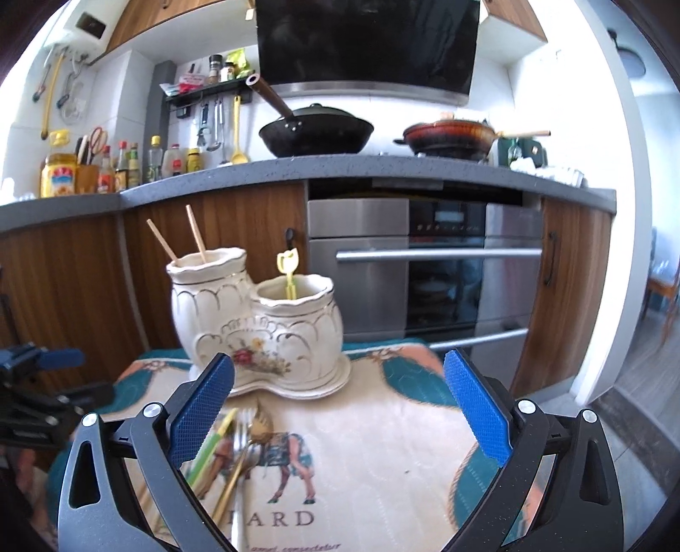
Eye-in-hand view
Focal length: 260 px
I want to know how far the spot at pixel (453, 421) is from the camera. 8.0 in.
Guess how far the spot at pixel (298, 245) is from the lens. 20.0 in.
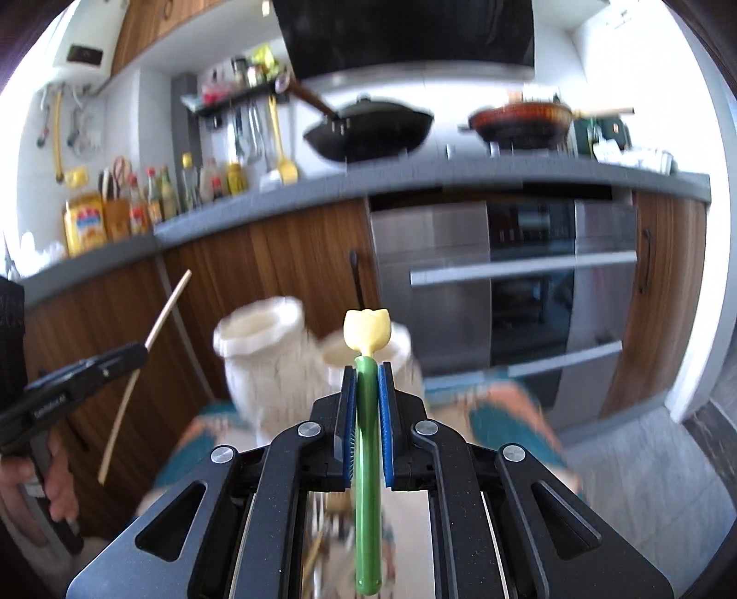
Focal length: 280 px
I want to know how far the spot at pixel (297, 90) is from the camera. 14.8 in.
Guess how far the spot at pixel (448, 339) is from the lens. 20.6 in.
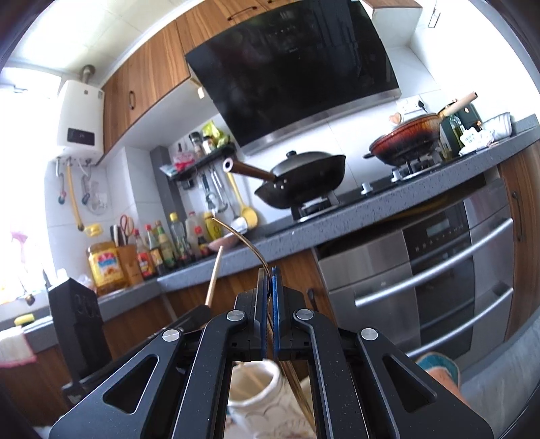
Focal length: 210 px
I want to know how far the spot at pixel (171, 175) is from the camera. 40.2 in.
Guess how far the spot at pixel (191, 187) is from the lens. 44.7 in.
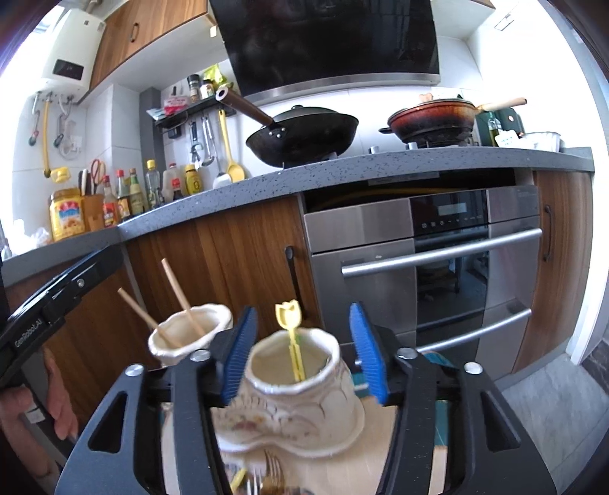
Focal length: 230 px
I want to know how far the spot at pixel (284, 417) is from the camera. 5.6 in.
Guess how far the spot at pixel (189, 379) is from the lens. 2.4 in.
